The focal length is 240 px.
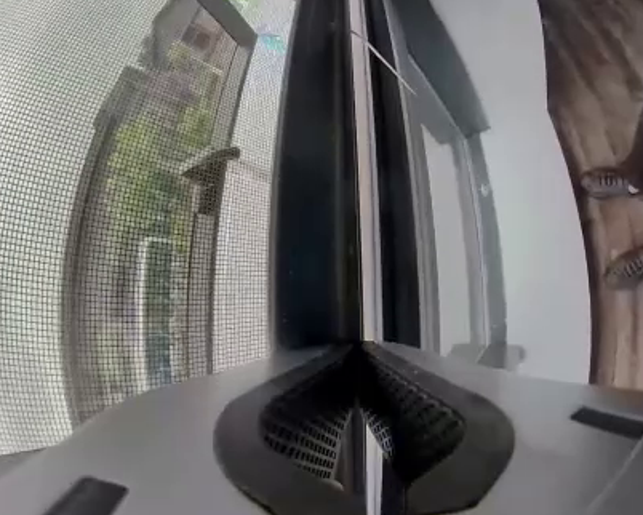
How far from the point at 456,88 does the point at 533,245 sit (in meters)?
0.617

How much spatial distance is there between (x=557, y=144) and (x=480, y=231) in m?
0.454

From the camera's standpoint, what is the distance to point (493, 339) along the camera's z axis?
2.457 feet

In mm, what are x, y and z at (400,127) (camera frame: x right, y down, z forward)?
(64, -108, 175)

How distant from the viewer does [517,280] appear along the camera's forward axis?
702 millimetres

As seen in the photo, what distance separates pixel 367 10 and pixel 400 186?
0.251m

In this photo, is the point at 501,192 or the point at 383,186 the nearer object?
the point at 383,186

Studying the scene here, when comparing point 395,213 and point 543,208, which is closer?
point 395,213

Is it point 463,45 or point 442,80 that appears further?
point 442,80

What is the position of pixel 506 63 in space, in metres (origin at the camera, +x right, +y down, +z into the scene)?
(0.563, -0.598, 0.471)

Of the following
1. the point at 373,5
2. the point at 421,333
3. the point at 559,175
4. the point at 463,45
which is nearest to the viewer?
the point at 421,333

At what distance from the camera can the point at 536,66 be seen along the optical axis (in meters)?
0.440

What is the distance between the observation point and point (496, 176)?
0.760 m

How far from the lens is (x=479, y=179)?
0.814m

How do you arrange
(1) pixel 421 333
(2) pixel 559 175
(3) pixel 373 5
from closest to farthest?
(1) pixel 421 333 < (3) pixel 373 5 < (2) pixel 559 175

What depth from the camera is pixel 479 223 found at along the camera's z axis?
81.1 centimetres

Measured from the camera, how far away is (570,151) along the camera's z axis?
573mm

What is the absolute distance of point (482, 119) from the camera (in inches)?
28.46

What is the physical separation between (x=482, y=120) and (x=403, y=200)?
931 mm

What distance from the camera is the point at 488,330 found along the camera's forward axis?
0.765 m

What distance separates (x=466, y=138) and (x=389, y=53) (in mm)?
915

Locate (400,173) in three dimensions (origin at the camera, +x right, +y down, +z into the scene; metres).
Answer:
(0.061, -0.066, 0.174)

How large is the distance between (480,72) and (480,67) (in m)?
0.020
